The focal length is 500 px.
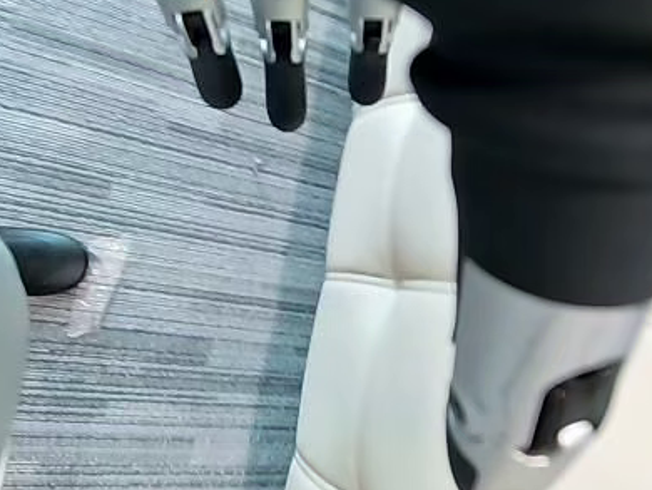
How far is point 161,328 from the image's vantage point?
589mm

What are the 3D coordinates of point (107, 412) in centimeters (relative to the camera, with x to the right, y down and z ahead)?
(-23.2, 17.6, 56.8)

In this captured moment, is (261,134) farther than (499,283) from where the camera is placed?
Yes

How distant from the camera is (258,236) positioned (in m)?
0.632

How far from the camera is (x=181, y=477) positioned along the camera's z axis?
591mm

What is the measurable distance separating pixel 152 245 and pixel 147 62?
21.4cm

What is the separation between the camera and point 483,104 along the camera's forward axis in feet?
0.193

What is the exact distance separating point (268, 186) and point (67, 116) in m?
0.235

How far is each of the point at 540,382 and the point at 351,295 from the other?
1.626 ft

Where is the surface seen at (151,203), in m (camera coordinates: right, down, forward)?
(-0.200, -0.049, 0.588)

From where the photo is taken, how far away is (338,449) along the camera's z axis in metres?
0.521

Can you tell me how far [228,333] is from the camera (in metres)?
0.614

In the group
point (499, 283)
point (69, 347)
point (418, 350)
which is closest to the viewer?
point (499, 283)

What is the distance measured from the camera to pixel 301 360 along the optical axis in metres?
0.646

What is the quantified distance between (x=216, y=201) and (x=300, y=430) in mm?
285

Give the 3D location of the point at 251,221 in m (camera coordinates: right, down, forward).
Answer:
(-0.091, -0.030, 0.630)

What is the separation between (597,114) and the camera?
5.4 cm

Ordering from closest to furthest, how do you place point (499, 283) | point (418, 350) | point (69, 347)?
point (499, 283), point (418, 350), point (69, 347)

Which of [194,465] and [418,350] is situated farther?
[194,465]

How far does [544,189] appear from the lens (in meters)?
0.060

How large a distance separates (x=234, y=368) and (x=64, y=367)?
0.178m

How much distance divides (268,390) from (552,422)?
578 mm

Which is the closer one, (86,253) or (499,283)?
(499,283)
